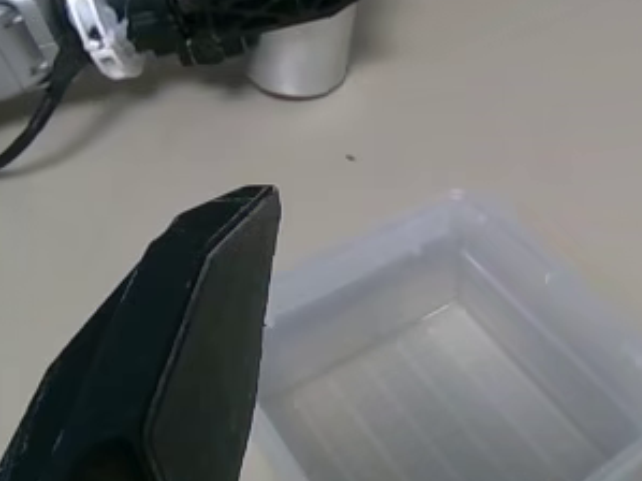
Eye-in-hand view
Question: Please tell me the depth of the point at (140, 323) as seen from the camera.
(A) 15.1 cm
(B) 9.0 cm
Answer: B

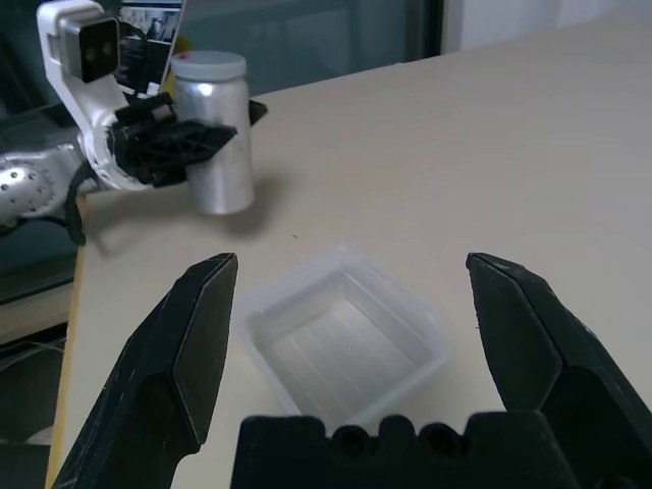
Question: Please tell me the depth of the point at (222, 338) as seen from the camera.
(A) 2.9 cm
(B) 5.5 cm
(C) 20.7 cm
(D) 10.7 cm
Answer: D

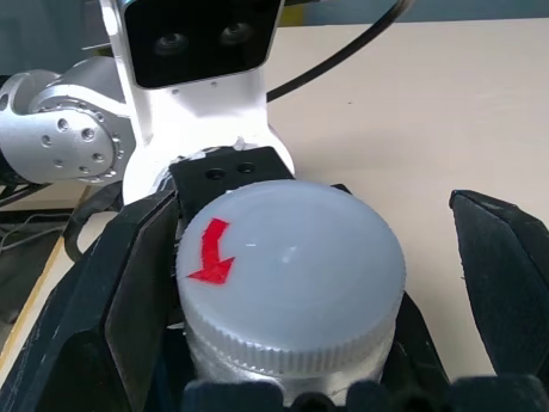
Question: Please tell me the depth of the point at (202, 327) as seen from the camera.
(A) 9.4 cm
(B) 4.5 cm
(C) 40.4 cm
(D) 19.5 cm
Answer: A

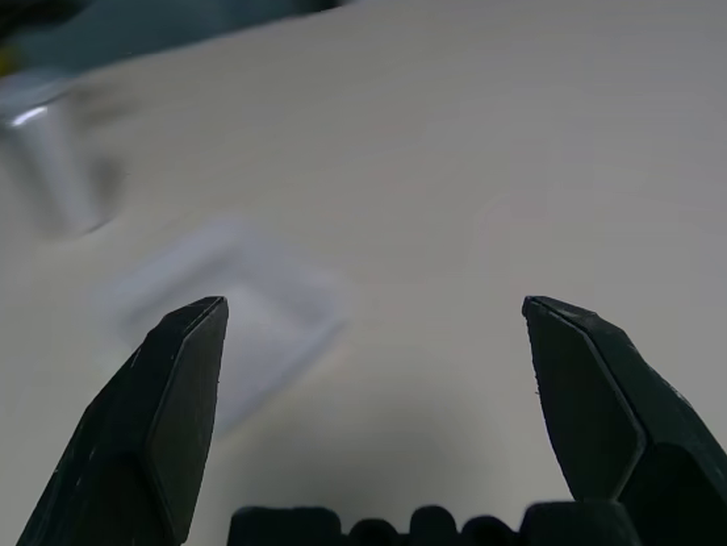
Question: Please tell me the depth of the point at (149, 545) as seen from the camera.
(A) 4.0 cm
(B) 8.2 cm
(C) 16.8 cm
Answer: B

